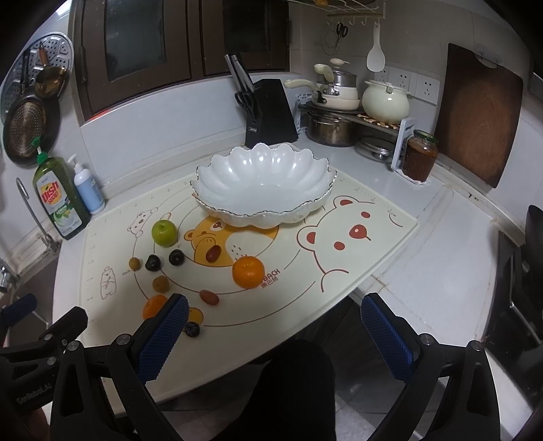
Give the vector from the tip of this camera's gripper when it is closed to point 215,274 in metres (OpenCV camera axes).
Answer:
(-0.092, 0.027, 0.180)

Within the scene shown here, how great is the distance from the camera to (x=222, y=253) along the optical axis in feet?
1.11

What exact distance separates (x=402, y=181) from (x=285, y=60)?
2.121 feet

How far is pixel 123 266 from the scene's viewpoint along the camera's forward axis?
316mm

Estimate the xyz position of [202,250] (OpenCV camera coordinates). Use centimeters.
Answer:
(-12.4, 3.0, 34.4)

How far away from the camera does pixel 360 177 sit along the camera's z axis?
520mm

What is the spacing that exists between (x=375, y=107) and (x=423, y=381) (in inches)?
26.74

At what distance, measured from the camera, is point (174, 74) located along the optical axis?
1.493 feet

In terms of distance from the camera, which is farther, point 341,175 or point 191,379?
point 341,175

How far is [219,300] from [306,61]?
2.803ft

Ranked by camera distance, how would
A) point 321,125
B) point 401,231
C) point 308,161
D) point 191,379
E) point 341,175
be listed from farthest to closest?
1. point 321,125
2. point 341,175
3. point 308,161
4. point 401,231
5. point 191,379

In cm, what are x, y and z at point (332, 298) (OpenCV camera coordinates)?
(8.1, 9.1, 27.6)

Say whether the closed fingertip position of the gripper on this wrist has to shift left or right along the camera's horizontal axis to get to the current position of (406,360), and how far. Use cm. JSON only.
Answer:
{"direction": "right", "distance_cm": 4.9}

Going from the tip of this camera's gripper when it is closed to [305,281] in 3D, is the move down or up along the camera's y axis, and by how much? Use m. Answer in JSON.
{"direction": "down", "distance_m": 0.033}

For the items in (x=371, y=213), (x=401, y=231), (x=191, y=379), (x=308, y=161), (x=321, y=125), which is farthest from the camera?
(x=321, y=125)

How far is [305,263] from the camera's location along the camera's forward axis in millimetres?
322

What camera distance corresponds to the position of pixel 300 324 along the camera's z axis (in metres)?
0.25

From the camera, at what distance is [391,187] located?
48.6cm

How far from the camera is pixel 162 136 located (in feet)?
1.69

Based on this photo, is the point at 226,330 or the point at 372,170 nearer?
the point at 226,330

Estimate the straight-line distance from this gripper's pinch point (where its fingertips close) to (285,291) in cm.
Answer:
16.6

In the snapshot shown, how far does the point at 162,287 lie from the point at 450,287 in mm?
482

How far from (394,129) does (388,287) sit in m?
0.47

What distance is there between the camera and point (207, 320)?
0.26 m

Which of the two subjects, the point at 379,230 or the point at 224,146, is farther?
the point at 224,146

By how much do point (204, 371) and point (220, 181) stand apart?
385 mm

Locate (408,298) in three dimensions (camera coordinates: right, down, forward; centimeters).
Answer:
(20.8, 10.0, 26.5)
